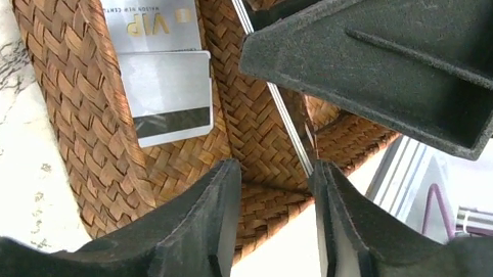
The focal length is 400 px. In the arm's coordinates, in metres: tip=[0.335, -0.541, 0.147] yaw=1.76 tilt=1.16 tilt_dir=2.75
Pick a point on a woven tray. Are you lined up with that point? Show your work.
Woven tray: pixel (36, 22)
Spot straight below the gripper: (113, 152)
Error right in the picture ≈ -0.050 m
Error up in the picture ≈ 0.059 m
Picture right, in the arm's axes = (cos(yaw), sin(yaw)) = (cos(1.76), sin(1.76)) = (-0.188, 0.982)
Picture up, in the arm's axes = (-sin(yaw), cos(yaw)) = (-0.982, -0.188)
Move = error right × picture right + error up × picture up = -0.050 × (-0.188, 0.982) + 0.059 × (-0.982, -0.188) = (-0.049, -0.060) m
Goal = tip + move = (0.335, -0.541) + (-0.049, -0.060) = (0.286, -0.601) m
Distance to move = √((-0.049)² + (-0.060)²) = 0.077 m
Lined up (within 0.02 m)? 0.077 ≥ 0.02, so no
